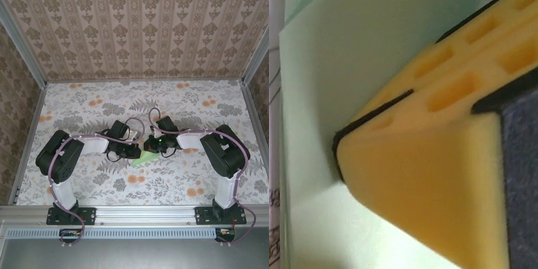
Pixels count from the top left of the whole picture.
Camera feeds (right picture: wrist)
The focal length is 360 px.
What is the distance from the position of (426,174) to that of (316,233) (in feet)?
0.119

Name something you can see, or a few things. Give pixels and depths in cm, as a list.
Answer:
- paper (326, 83): 8.3 cm

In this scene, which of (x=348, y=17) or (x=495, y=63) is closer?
(x=495, y=63)

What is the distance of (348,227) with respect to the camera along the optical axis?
0.089 m

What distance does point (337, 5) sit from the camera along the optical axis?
85 millimetres

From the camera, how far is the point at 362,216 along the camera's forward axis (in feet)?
0.302

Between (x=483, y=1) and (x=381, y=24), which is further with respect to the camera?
(x=483, y=1)

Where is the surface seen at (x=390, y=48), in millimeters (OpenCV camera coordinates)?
(-4, -22, 97)

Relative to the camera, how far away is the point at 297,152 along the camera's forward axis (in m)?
0.078

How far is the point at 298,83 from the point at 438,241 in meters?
0.045

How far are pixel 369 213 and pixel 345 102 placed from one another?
30 mm

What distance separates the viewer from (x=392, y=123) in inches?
2.69

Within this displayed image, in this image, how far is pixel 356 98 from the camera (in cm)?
8.9

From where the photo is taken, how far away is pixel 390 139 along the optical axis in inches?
2.55

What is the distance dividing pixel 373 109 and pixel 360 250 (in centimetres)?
3.8

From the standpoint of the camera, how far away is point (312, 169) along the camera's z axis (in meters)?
0.081

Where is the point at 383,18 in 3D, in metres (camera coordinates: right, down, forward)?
(-0.005, -0.030, 0.095)

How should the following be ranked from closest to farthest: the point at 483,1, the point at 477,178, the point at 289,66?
the point at 477,178 → the point at 289,66 → the point at 483,1
